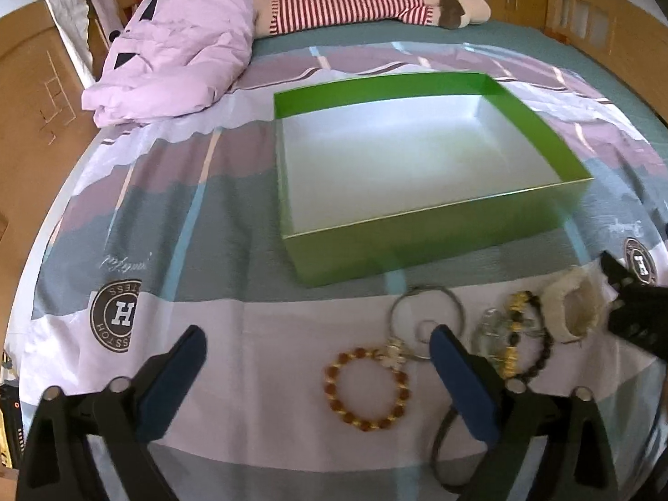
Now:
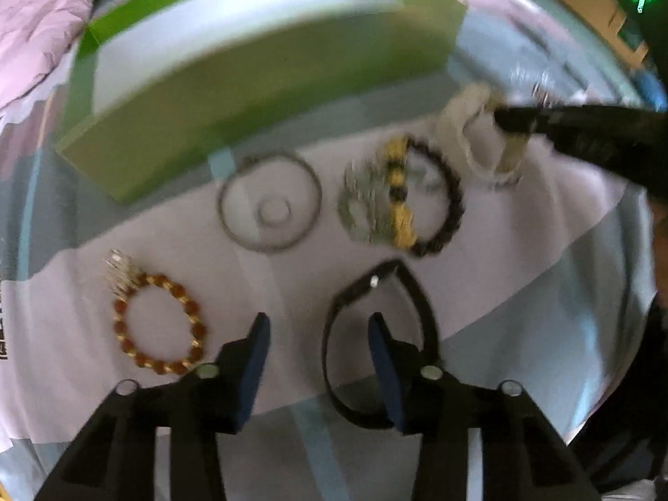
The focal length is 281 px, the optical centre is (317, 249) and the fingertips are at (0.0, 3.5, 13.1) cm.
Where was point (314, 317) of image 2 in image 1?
[438, 413]
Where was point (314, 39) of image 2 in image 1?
[480, 206]
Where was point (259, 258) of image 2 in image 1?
[412, 363]
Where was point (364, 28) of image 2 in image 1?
[516, 200]
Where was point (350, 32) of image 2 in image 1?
[505, 202]
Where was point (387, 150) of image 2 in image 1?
[512, 305]
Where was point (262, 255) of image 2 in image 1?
[414, 362]
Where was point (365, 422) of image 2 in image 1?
[450, 488]
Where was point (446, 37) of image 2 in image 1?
[572, 200]
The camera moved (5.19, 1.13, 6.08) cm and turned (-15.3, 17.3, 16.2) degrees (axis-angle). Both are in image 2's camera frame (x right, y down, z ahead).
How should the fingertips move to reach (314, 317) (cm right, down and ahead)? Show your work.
In image 1: (438, 413)
Lens distortion: too large to triangulate
Depth by eye ≈ 13.6 cm
Right of the camera = (x - centre x) × depth / focal length = (314 - 317) × 13.6 / 281 = -0.1 cm
Down from the camera = (y - centre y) × depth / focal length = (317 - 249) × 13.6 / 281 = 3.3 cm
From the fingertips = (right, down, depth) - fingertips = (-0.1, 3.3, 13.6) - (0.0, 3.5, 13.1) = (-0.1, -0.2, 0.5) cm
Between the fingers? maybe
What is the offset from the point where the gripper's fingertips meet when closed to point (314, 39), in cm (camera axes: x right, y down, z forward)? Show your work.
In image 1: (480, 206)
Lens distortion: too large to triangulate
Depth by eye ≈ 11.8 cm
Right of the camera ≈ -0.1 cm
Down from the camera ≈ -11.1 cm
From the fingertips = (right, down, depth) - fingertips = (-0.1, -11.1, 11.8) - (0.0, 3.5, 13.1) = (-0.1, -14.6, -1.3) cm
Between the fingers? no
